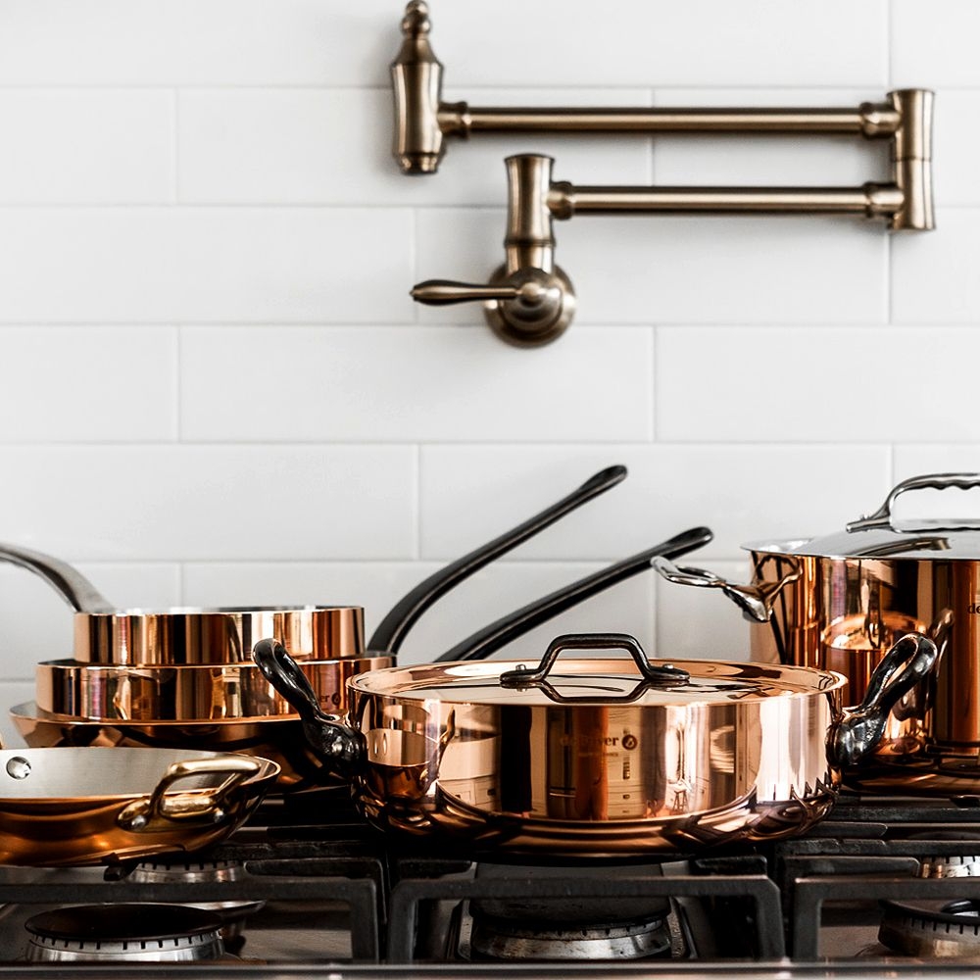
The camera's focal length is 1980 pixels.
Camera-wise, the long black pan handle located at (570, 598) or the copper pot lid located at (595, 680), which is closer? The copper pot lid
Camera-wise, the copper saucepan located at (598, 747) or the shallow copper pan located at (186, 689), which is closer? The copper saucepan
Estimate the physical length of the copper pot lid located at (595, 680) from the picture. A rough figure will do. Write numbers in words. Two hundred sixty-eight millimetres
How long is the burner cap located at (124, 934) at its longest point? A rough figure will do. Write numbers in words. Ninety-five millimetres
